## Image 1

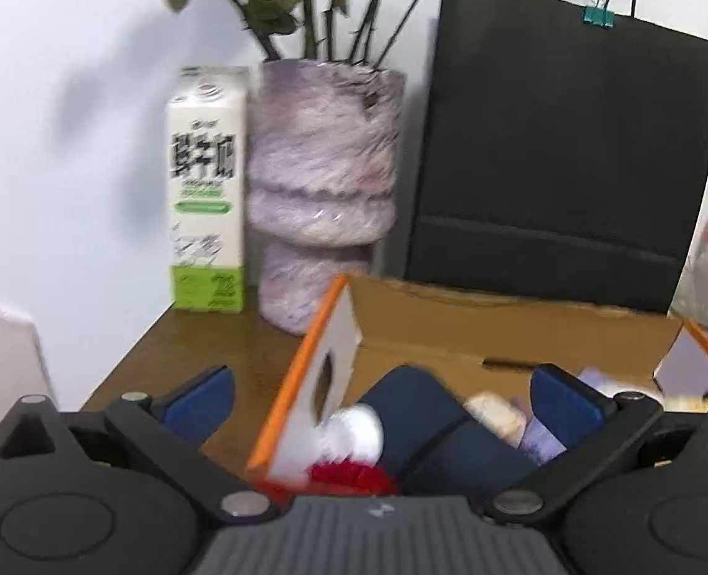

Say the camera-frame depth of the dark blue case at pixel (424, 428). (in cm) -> about 26.3 cm
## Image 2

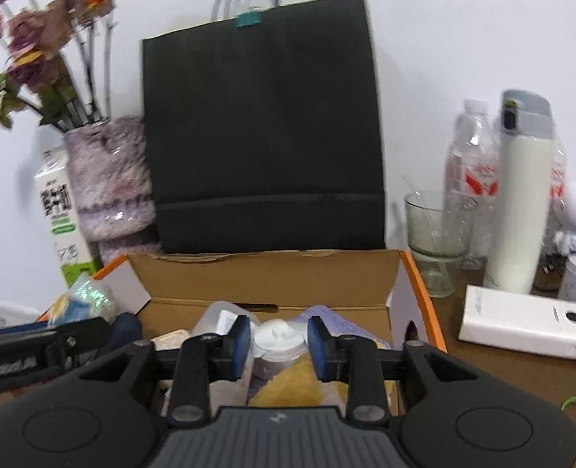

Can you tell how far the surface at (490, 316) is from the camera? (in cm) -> about 23.6 cm
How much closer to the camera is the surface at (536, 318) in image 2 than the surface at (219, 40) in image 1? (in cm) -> 22.0 cm
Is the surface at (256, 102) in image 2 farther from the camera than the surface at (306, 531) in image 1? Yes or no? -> yes
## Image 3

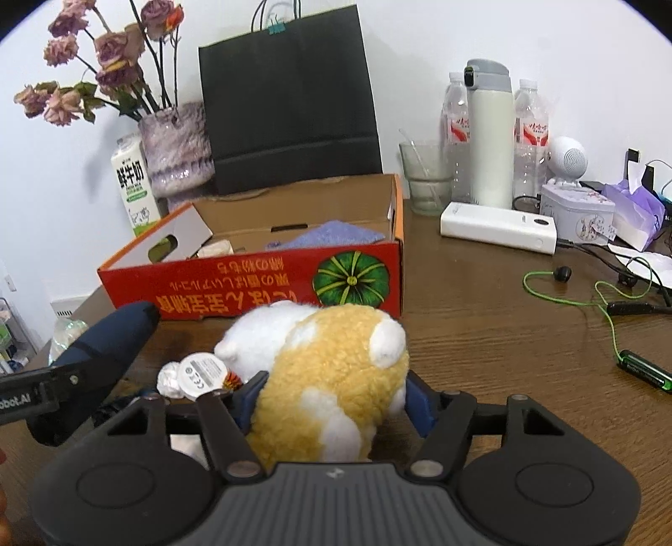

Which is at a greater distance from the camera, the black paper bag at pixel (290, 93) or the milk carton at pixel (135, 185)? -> the milk carton
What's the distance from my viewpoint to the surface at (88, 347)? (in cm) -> about 15.6 cm
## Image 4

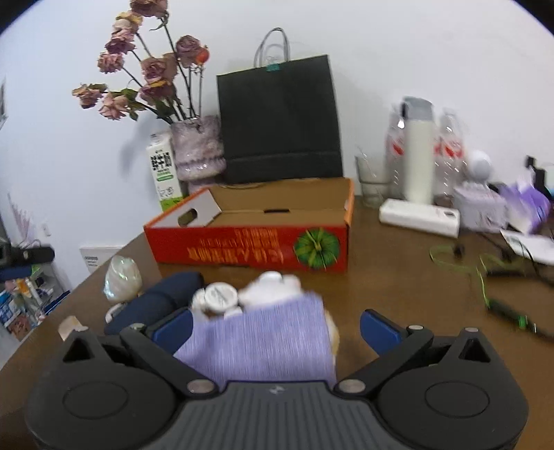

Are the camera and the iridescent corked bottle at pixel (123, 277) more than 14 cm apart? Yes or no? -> yes
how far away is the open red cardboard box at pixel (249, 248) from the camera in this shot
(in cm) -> about 34.9 cm
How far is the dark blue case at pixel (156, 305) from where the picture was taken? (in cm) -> about 24.6 cm
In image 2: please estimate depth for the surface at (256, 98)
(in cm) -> about 28.5 cm
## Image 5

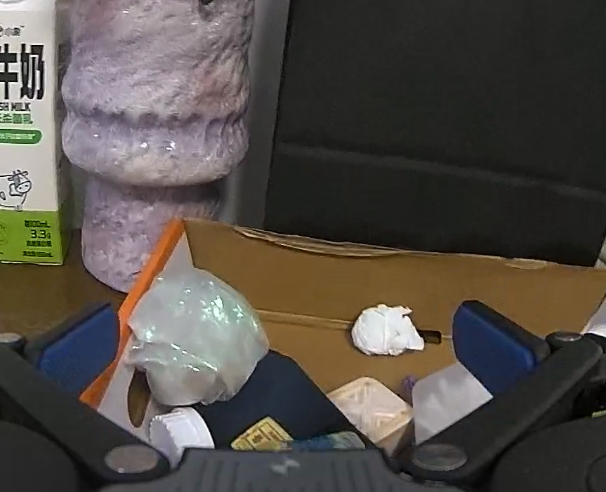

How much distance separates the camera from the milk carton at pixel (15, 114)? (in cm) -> about 32.2 cm
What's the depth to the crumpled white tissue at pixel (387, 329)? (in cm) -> about 34.3 cm
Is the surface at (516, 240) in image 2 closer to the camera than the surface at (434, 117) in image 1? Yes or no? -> yes
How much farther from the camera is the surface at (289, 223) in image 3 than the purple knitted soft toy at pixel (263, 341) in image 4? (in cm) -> 28.8 cm
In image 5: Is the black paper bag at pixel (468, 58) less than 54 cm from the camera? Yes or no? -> yes
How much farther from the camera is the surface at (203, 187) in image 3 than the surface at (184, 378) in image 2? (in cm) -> 40.5 cm
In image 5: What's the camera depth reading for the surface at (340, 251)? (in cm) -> about 34.4 cm
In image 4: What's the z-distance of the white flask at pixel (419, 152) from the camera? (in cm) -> about 40.4 cm
